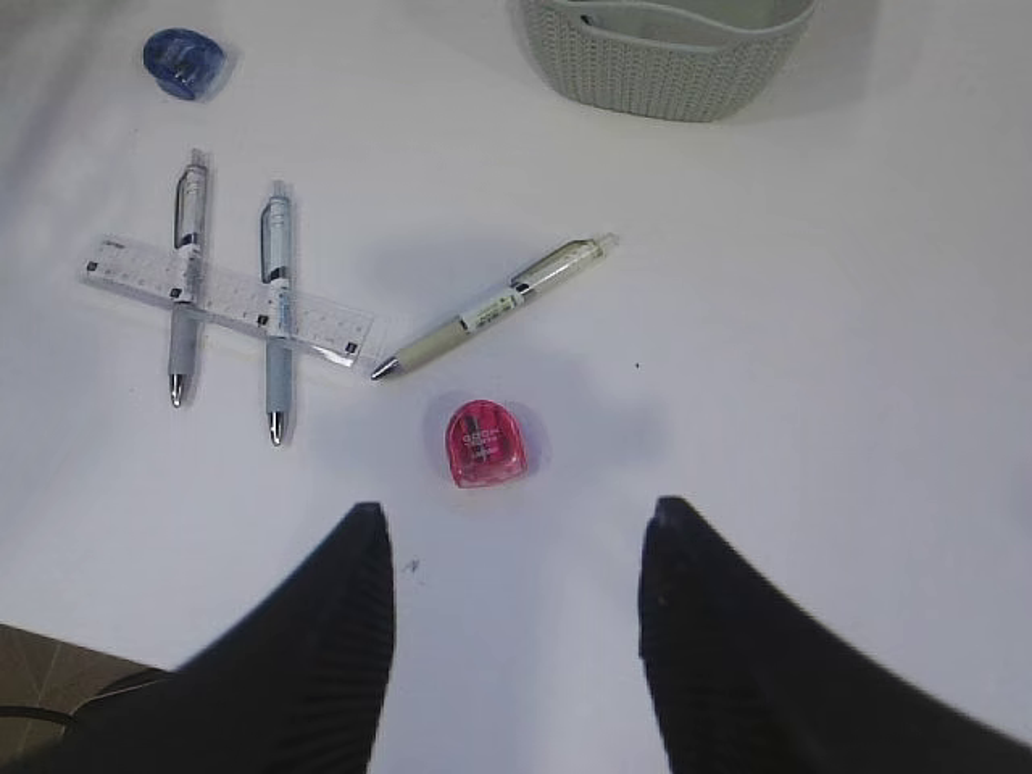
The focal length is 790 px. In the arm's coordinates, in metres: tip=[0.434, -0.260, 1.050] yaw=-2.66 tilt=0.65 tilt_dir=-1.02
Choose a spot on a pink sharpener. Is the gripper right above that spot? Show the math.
Pink sharpener: at (484, 444)
Where the gripper would land: (533, 531)
Offset right in the picture ≈ -0.023 m
Offset up in the picture ≈ 0.041 m
Picture right, in the arm's axes = (cos(yaw), sin(yaw)) = (cos(-2.66), sin(-2.66)) = (-0.886, -0.463)
Picture up, in the arm's axes = (-sin(yaw), cos(yaw)) = (0.463, -0.886)
Move = offset right × picture right + offset up × picture up = -0.023 × (-0.886, -0.463) + 0.041 × (0.463, -0.886) = (0.039, -0.026) m
Target = tip + move = (0.434, -0.260) + (0.039, -0.026) = (0.473, -0.286) m
Distance to move = √(0.039² + (-0.026)²) = 0.047 m
Lined up (within 0.02 m)? 0.047 ≥ 0.02, so no
